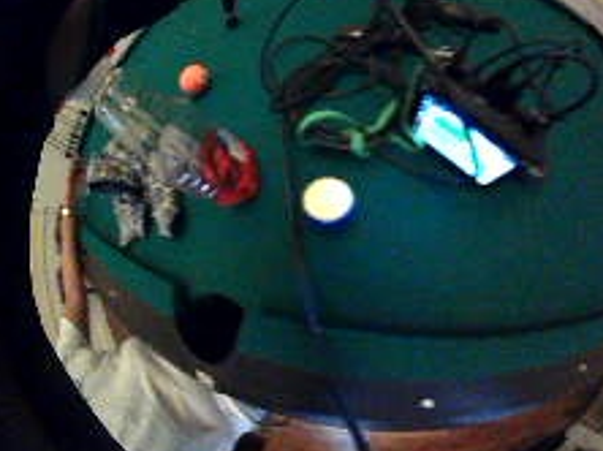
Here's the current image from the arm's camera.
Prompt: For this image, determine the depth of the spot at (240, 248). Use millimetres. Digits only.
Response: 286

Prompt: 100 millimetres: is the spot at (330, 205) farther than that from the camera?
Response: Yes.

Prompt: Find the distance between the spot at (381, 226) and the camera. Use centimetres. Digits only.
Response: 24

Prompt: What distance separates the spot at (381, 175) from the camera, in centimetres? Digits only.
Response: 24

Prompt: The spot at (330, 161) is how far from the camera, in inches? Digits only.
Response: 10

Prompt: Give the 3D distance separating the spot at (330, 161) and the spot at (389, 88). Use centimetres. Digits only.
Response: 15

